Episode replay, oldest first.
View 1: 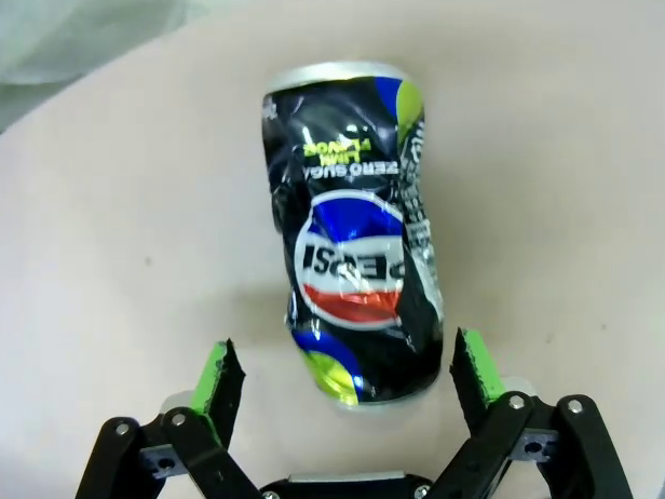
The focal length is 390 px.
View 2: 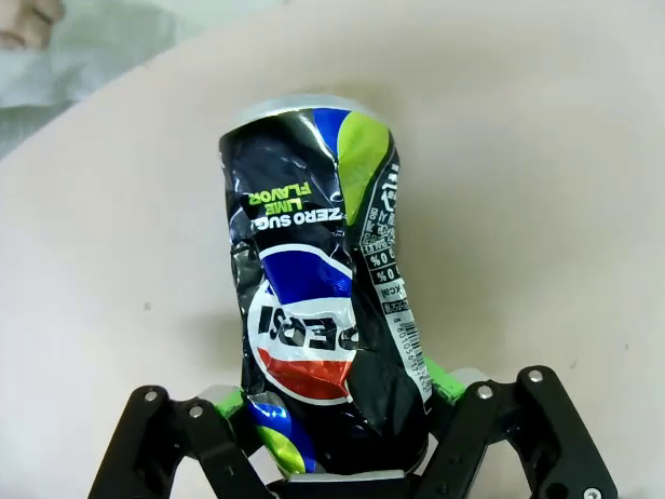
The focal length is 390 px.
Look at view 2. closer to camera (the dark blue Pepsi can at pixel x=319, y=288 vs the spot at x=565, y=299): dark blue Pepsi can at pixel x=319, y=288
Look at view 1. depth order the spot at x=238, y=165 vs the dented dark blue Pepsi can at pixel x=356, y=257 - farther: spot at x=238, y=165
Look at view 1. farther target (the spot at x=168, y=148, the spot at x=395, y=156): spot at x=168, y=148
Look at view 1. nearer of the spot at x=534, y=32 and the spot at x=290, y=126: spot at x=290, y=126
